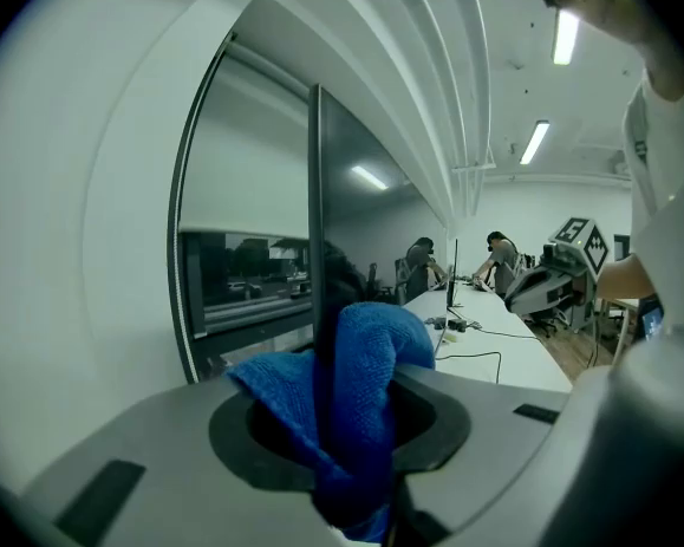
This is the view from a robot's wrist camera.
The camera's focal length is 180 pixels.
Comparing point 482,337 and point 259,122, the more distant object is point 482,337.
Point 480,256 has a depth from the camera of 341.1 cm.
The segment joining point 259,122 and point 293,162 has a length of 16.6 cm.
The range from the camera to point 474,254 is 348.3 cm.
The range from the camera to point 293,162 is 51.8 cm.
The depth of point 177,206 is 26.9 cm.
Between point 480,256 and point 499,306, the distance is 296.9 cm.
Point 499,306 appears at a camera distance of 115.0 cm.
